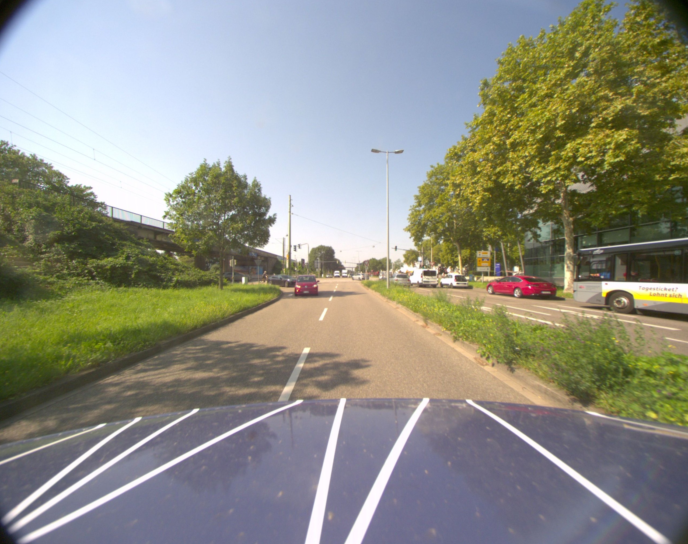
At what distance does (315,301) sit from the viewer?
1452cm

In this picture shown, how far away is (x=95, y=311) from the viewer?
7.73 meters

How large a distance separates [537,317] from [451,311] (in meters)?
4.09

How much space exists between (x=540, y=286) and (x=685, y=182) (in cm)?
748

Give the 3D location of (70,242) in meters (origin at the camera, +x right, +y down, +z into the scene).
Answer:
(-14.13, -1.50, 12.67)

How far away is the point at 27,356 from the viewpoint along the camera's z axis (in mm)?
4164

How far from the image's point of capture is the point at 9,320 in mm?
6197

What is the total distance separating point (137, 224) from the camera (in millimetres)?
24965

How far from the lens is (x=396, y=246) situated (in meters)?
40.6

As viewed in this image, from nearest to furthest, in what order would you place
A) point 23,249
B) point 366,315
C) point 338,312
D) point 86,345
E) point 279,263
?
point 86,345, point 366,315, point 338,312, point 23,249, point 279,263

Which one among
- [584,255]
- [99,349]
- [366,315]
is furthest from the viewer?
[584,255]

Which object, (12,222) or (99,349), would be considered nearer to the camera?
(99,349)

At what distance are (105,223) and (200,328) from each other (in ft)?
53.7

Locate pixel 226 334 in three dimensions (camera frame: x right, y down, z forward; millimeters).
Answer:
(-3388, 1792, 7002)

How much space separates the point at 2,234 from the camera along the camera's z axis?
1179 cm

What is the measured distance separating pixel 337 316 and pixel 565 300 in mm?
14531

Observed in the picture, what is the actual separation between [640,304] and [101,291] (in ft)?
70.0

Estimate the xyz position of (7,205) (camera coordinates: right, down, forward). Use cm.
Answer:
(-1683, -332, 1227)

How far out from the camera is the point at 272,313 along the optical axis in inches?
414

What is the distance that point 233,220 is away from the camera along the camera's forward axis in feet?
57.6

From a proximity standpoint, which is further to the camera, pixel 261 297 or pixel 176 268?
pixel 176 268

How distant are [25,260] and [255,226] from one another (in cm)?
1042

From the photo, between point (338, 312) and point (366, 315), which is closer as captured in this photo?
point (366, 315)
